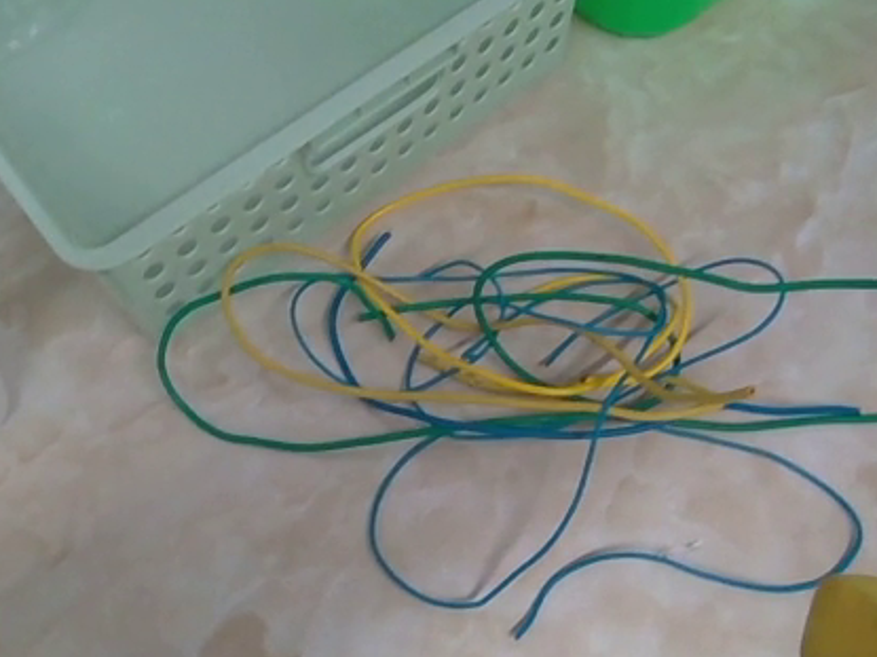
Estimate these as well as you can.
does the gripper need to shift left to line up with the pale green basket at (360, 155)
yes
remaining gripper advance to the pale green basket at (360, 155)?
262 millimeters
